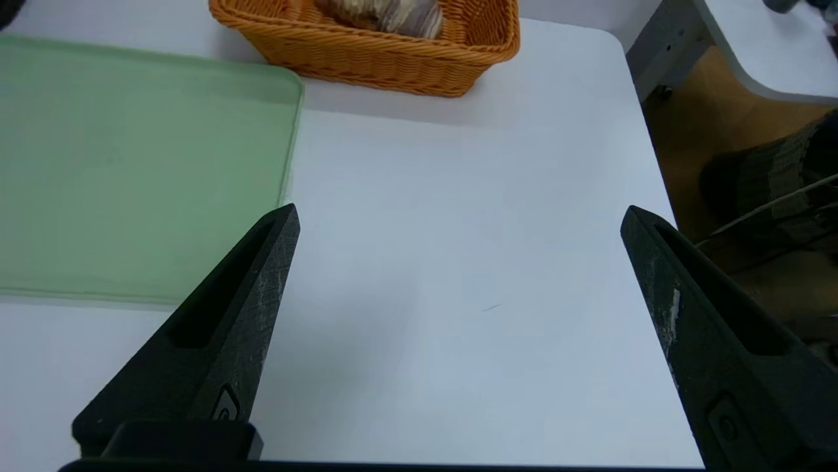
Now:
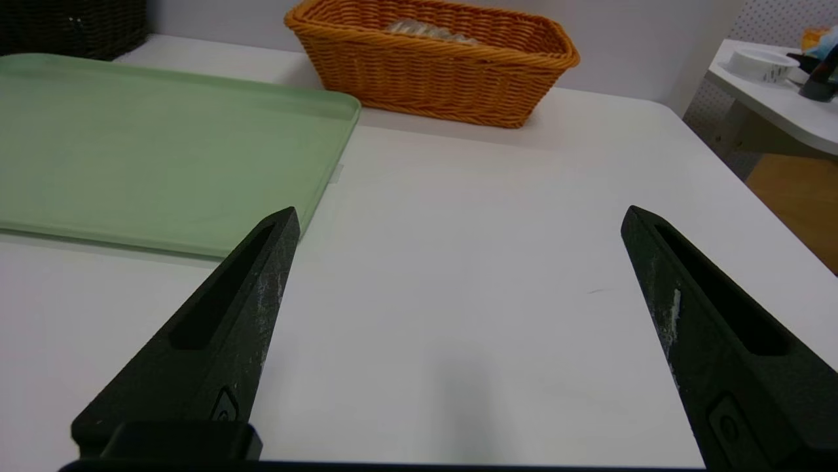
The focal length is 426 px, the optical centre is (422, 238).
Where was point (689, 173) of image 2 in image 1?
[611, 146]
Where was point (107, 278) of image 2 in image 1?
[129, 335]
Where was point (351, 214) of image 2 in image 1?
[310, 240]
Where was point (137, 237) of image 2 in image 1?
[139, 293]
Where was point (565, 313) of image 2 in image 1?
[476, 325]
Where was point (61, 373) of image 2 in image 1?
hidden
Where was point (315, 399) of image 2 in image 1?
[302, 419]
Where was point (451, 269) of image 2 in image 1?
[392, 291]
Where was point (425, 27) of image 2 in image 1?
out of view
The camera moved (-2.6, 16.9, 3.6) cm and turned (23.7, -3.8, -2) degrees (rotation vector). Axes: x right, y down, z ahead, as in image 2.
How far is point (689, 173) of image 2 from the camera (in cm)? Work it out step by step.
In image 1: (611, 146)
Lens distortion: small
Without the rotation = (611, 146) rotated by (-23.7, 3.8, 2) degrees = (646, 332)
Disparity in y = 332 − 173 = 159 px
Pixels from centre = 332 − 238 = 94 px
Depth = (focal length × move down − pixels from centre × move ahead) ÷ disparity = (426 × 16.9 − 94 × 3.6) ÷ 159 = (7199.4 − 338.4) ÷ 159 = 6861 ÷ 159 = 43.2 cm
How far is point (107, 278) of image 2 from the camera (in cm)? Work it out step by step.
In image 1: (129, 335)
Lens distortion: small
Without the rotation = (129, 335) rotated by (-23.7, 3.8, 2) degrees = (109, 530)
Disparity in y = 530 − 278 = 252 px
Pixels from centre = 530 − 238 = 292 px
Depth = (focal length × move down − pixels from centre × move ahead) ÷ disparity = (426 × 16.9 − 292 × 3.6) ÷ 252 = (7199.4 − 1051.2) ÷ 252 = 6148.2 ÷ 252 = 24.4 cm
